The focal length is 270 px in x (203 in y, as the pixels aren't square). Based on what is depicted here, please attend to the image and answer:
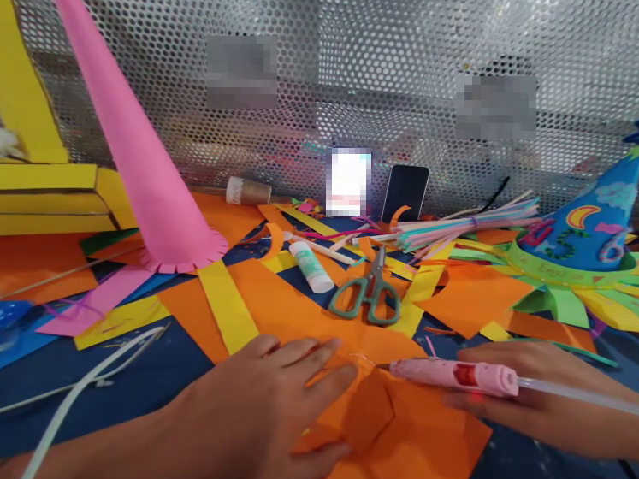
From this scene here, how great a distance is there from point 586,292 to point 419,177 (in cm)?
34.4

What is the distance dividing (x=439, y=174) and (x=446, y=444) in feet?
1.630

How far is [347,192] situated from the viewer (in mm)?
489

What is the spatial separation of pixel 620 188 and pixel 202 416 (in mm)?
483

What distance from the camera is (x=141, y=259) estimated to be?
0.395 meters

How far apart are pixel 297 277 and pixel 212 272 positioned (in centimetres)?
11.4

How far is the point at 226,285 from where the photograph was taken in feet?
1.170

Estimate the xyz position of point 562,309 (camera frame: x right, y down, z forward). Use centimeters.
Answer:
(27.5, 10.5, 26.3)

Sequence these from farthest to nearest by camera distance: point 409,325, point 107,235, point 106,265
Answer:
point 107,235 > point 106,265 > point 409,325

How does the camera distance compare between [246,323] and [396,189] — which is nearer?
[246,323]

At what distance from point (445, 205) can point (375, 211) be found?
14.8cm

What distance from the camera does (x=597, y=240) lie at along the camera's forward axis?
290 millimetres

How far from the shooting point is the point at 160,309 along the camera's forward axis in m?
0.327

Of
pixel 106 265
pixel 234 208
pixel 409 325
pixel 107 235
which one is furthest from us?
pixel 234 208

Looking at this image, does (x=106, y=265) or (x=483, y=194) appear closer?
(x=106, y=265)

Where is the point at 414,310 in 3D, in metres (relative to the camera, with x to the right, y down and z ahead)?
(0.121, 0.119, 0.318)

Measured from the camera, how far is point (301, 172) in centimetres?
54.1

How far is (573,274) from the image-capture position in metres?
0.305

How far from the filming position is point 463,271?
35.0 centimetres

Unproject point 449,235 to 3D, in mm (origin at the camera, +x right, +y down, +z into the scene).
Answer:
(219, -10, 426)

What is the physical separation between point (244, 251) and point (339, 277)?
16.2 cm

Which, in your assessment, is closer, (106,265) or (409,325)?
(409,325)

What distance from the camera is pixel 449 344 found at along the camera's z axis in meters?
0.278
